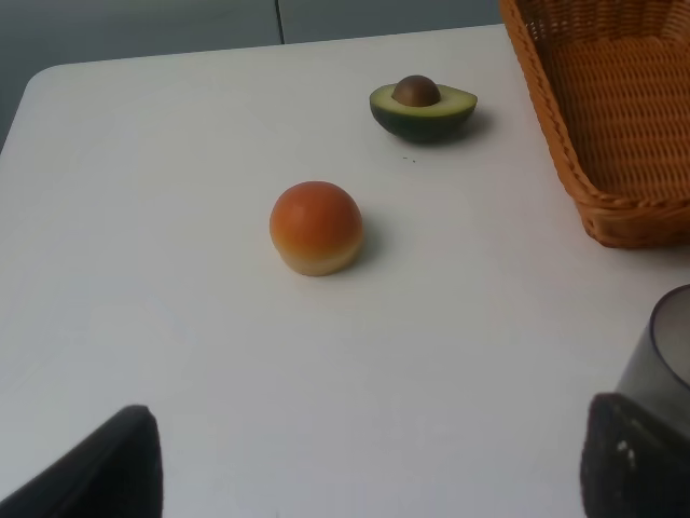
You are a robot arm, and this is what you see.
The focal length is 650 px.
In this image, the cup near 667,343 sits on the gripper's right.
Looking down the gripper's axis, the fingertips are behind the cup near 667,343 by 0.189 m.
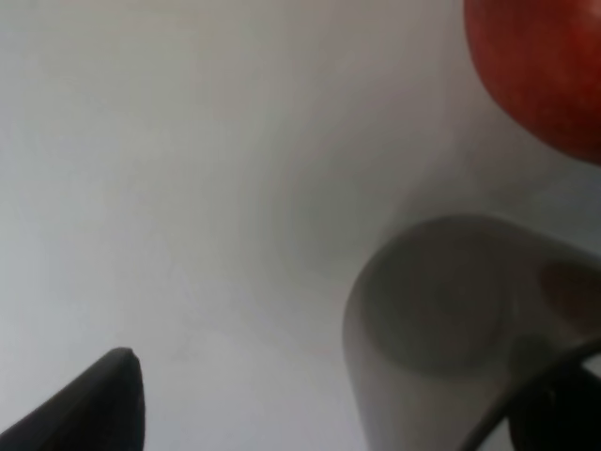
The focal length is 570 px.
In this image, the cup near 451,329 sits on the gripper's right.
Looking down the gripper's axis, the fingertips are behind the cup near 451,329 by 0.046 m.
